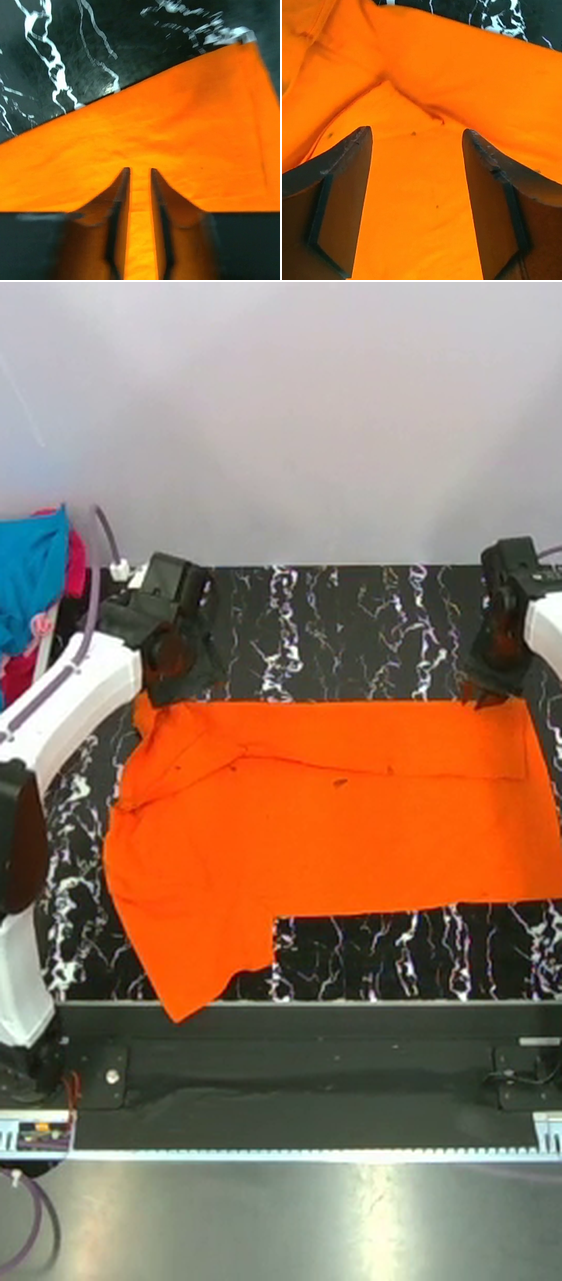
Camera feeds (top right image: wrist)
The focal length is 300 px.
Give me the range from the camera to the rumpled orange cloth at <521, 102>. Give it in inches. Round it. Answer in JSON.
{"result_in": 12}
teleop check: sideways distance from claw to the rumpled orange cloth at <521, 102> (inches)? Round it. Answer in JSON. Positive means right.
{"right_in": 4}
